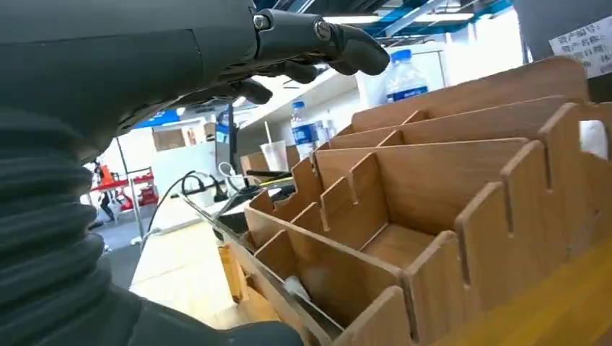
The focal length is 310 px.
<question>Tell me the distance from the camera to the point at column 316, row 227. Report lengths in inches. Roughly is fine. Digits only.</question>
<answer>7</answer>
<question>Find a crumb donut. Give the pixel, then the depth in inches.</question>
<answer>not in this picture</answer>
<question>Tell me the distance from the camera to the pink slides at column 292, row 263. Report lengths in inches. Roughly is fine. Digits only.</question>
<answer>not visible</answer>
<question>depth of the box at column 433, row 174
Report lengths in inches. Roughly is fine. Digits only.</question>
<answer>6</answer>
